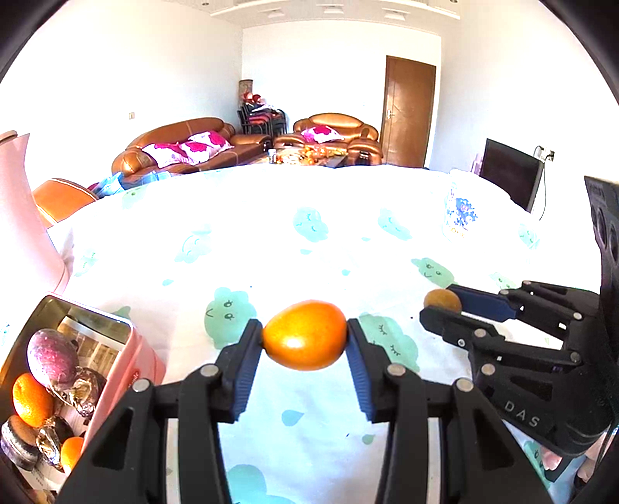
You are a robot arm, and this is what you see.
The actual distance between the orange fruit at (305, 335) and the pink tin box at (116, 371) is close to 4.3 inches.
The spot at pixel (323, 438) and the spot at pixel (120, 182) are 53.6 inches apart.
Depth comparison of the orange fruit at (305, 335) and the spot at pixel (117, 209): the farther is the spot at pixel (117, 209).
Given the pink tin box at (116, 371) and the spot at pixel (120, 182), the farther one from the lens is the spot at pixel (120, 182).
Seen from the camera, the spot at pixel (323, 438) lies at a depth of 4.4 inches.
